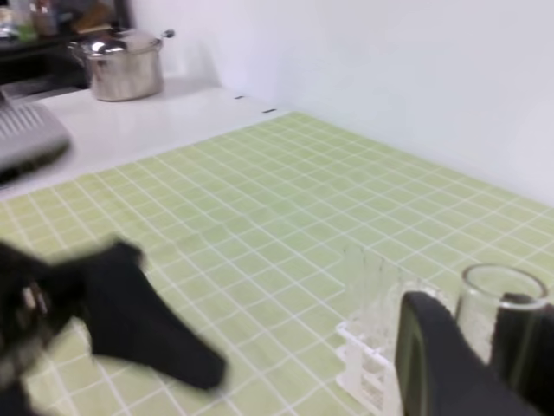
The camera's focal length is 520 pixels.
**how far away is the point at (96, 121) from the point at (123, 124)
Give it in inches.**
approx 3.1 inches

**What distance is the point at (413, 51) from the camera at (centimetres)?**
I'd estimate 87.9 centimetres.

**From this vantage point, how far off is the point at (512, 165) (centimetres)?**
79.2 centimetres or so.

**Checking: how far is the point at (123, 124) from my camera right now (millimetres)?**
About 1293 millimetres from the camera.

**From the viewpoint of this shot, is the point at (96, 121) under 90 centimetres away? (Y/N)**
N

